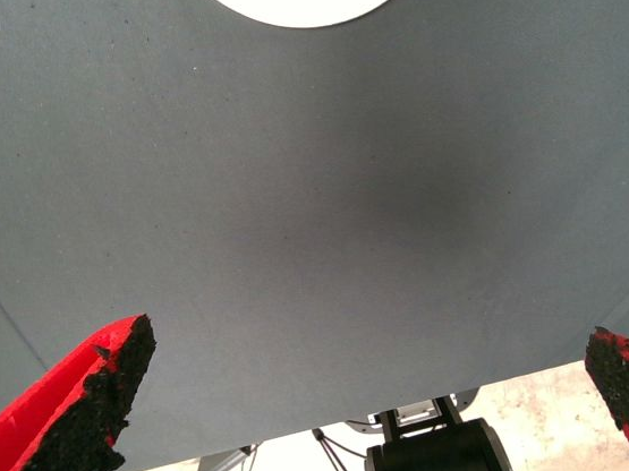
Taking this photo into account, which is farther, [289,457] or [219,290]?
[289,457]

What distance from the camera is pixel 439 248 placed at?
26.4 centimetres

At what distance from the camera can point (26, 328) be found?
0.904ft

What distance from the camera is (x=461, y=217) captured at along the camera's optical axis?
0.256 meters

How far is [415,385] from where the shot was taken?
0.311 m

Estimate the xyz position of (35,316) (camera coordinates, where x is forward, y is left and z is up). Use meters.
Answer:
(0.272, 0.169, -0.049)

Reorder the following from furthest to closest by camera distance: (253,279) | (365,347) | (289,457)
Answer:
(289,457) → (365,347) → (253,279)

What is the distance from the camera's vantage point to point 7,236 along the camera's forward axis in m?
0.250

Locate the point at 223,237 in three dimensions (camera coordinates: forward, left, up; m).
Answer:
(0.256, 0.052, -0.001)

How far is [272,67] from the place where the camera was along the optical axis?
21.9 cm

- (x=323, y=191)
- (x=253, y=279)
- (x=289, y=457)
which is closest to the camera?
(x=323, y=191)

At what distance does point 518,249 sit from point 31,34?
28.3 centimetres

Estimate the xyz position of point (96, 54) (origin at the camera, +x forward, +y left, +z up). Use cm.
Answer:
(21.3, 10.4, 8.6)

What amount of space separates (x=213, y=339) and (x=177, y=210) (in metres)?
0.090

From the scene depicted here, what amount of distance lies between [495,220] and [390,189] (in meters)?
0.068

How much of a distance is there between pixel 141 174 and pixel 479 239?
19.6cm

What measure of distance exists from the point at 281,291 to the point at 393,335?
0.267 ft

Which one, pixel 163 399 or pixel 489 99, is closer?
pixel 489 99

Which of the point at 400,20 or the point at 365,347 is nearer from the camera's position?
the point at 400,20

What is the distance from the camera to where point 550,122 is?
0.770ft

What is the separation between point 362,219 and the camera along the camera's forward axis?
0.254m

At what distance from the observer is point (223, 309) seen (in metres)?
0.277

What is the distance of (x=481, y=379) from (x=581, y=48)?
221mm
